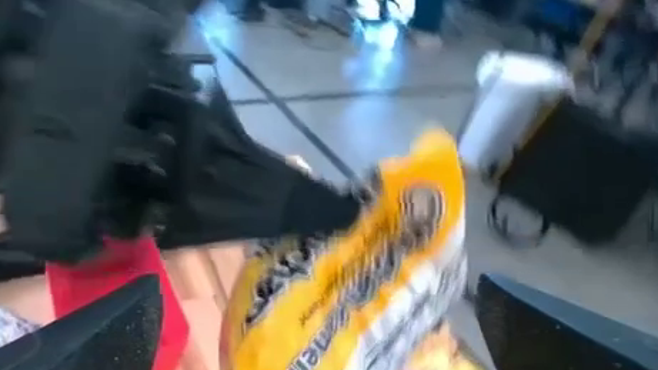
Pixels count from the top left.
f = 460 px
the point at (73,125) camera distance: 10 centimetres.
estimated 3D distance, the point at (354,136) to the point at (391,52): 196 centimetres.
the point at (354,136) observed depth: 304 centimetres.
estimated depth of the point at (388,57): 450 centimetres.
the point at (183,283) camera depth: 60 centimetres.
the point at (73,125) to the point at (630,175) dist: 245 centimetres.
